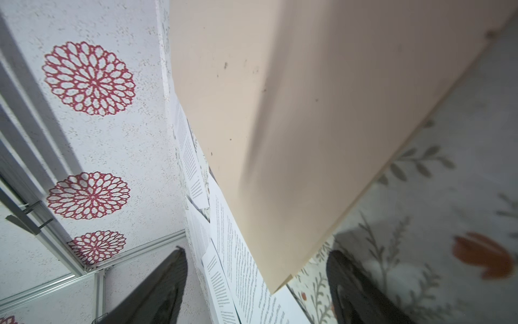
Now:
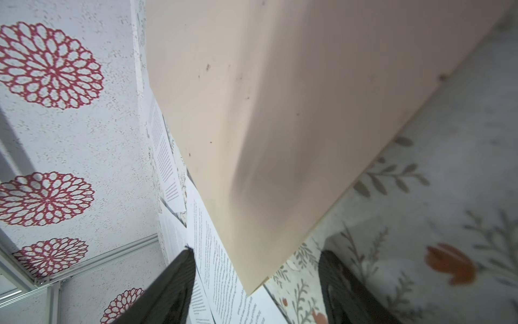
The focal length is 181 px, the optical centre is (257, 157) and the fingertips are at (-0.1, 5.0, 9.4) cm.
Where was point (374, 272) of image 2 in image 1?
[394, 265]
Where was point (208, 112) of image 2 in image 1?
[226, 108]
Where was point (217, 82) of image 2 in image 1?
[234, 78]
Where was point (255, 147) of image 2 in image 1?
[270, 139]
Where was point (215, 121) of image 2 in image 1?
[232, 117]
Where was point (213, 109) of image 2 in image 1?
[230, 105]
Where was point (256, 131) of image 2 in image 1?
[270, 123]
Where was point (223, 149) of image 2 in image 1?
[241, 144]
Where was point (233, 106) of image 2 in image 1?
[249, 100]
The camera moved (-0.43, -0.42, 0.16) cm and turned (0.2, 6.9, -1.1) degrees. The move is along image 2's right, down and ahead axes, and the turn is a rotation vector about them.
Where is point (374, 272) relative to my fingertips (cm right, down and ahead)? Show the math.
Match in image 1: (394, 265)
Lens distortion: small
Corrected for the turn = (394, 265) rotated by (-0.2, -6.9, 1.1) degrees = (361, 260)
Parallax in x = 361 - 374 = -13 px
Pixels from centre = 361 - 257 = 104 px
Depth = (focal length * move right - pixels from centre * move ahead) / parallax = (181 * (-0.43) - 104 * 0.16) / (-13) = (-77.83 - 16.64) / (-13) = -94.47 / (-13) = 7.3 cm
Right of the camera: about 4.7 cm
Down from the camera: about 4.3 cm
From the fingertips = (right, down, depth) - fingertips = (4.7, 4.3, 7.3) - (-0.1, 5.0, 9.4) = (4.8, -0.7, -2.1) cm
Is that point where the fingertips would close? maybe
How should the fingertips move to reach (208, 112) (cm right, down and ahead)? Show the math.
Match in image 1: (226, 108)
Lens distortion: small
Corrected for the turn = (226, 108) rotated by (-0.2, -6.9, 1.1) degrees = (204, 106)
Parallax in y = 106 - 112 = -6 px, too small to triangulate
Depth: about 15.3 cm
Right of the camera: about -4.1 cm
Down from the camera: about -3.6 cm
From the fingertips = (right, down, depth) - fingertips = (-4.1, -3.6, 15.3) - (-0.1, 5.0, 9.4) = (-4.0, -8.6, 5.9) cm
Is that point where the fingertips would close? no
